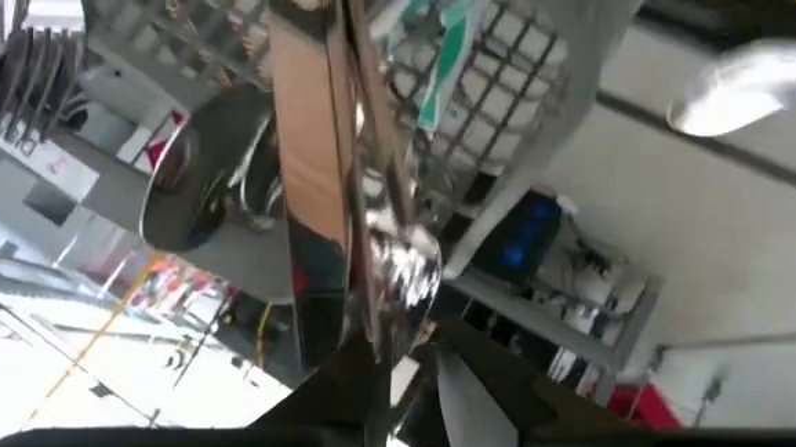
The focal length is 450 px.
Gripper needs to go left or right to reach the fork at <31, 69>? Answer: From what I can see, left.
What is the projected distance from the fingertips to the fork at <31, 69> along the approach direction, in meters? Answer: 0.073 meters ahead.
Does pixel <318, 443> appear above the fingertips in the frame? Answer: No.
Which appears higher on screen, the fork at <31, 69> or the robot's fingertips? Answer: In the photo, the fork at <31, 69> appears higher than the robot's fingertips.
